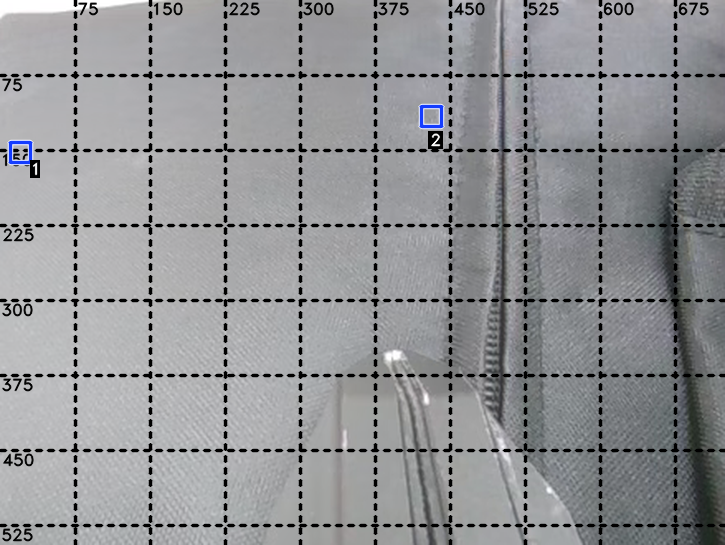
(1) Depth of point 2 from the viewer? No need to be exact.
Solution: It's roughly 16 centimeters from the lens.
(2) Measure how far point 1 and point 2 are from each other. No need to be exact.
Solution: I get 11 centimeters.
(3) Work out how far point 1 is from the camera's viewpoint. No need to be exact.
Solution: It's roughly 17 centimeters from the lens.
